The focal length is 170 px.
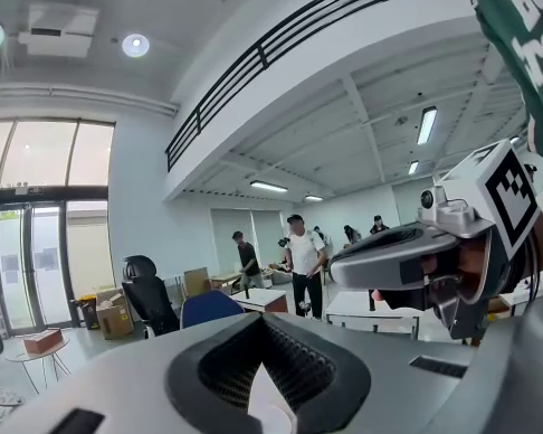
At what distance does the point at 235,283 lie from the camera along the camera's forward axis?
3.442 metres

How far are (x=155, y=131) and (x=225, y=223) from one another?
9.690 feet

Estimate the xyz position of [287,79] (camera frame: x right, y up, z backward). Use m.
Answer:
(0.162, 1.233, -1.304)

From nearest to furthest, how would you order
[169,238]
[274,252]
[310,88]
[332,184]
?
1. [310,88]
2. [169,238]
3. [332,184]
4. [274,252]

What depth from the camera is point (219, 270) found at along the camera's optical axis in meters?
3.947

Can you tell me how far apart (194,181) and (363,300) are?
11.513 ft

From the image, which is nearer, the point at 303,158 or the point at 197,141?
the point at 197,141

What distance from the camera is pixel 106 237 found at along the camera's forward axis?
7.838 ft

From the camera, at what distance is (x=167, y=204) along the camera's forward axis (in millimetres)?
3294

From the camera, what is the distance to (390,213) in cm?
447.6

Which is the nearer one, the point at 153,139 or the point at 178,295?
the point at 178,295

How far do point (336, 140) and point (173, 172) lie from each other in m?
2.984

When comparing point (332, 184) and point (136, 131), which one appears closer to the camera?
point (136, 131)

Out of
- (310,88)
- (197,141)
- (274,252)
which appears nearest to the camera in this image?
(310,88)

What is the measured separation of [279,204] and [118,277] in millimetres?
5339

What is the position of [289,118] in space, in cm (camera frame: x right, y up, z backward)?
(25.0, 128.2, -203.6)

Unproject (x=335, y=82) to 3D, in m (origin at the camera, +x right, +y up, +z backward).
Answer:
(0.699, 1.442, -1.510)

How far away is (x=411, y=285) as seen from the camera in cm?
9.2

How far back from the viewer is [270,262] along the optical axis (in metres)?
5.430

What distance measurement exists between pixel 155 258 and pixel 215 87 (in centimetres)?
327.1

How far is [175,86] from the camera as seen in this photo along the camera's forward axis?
3013 mm

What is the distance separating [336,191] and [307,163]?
2318 millimetres

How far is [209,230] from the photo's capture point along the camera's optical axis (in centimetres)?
400.3
